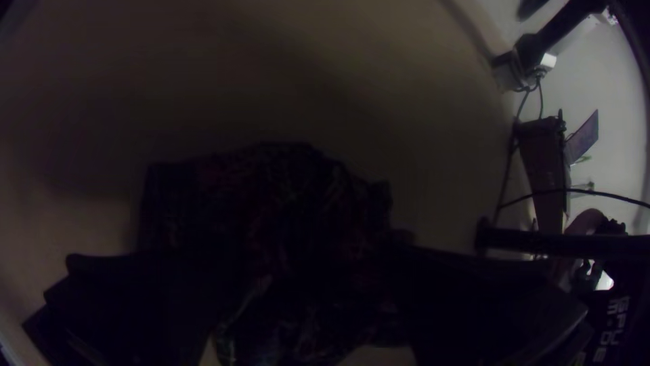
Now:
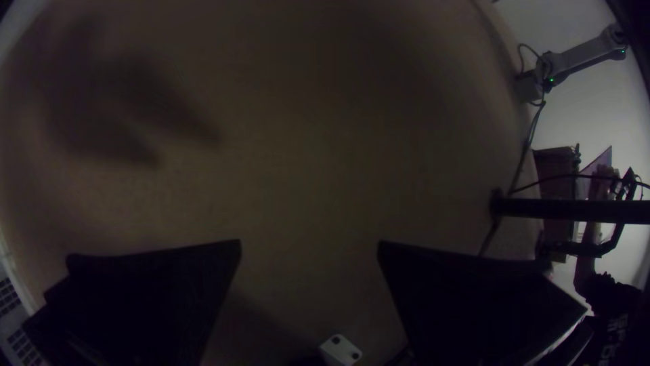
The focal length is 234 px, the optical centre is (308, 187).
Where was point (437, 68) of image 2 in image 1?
[398, 99]
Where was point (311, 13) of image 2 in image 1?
[206, 83]
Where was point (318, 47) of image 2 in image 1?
[223, 140]
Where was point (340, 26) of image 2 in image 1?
[251, 89]
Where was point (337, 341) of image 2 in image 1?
out of view
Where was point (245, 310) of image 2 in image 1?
out of view
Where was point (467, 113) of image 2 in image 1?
[442, 147]
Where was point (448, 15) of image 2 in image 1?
[406, 9]
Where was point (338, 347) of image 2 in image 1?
out of view
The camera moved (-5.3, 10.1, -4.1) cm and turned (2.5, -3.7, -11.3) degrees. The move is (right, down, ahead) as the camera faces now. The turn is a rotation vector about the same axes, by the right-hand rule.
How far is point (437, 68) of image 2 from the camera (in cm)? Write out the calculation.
Match in image 1: (398, 99)
Lens distortion: too large to triangulate
Estimated depth ≈ 24.8 cm
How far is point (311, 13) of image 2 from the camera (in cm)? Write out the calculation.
Match in image 1: (206, 83)
Lens distortion: too large to triangulate
Estimated depth ≈ 20.0 cm
